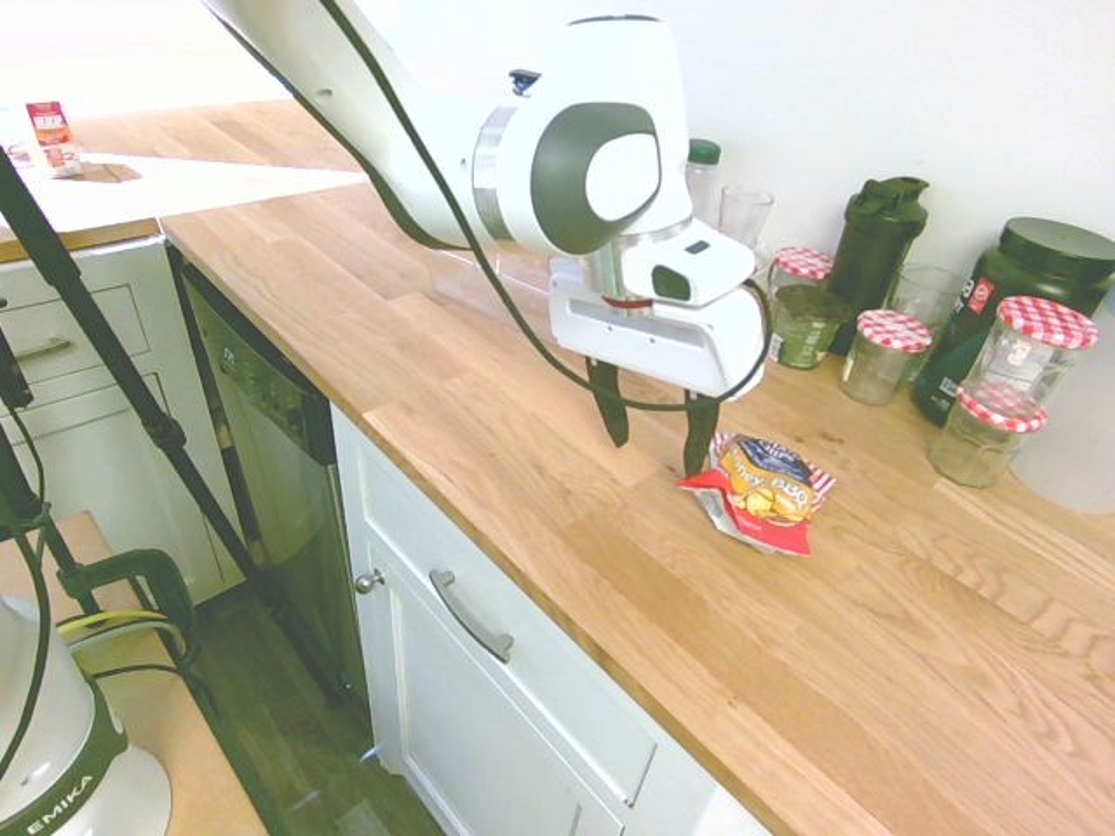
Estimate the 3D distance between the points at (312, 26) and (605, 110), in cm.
15.8
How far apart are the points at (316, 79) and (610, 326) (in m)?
0.277
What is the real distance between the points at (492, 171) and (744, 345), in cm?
20.9
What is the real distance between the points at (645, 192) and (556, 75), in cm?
8.5
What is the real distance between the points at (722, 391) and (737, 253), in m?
0.097
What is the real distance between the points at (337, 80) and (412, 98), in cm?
5.9
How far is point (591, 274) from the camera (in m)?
0.506
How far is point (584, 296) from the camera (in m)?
0.565
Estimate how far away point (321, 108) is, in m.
0.388
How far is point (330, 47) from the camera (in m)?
0.367
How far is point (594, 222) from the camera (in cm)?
39.3
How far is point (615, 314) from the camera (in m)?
0.550
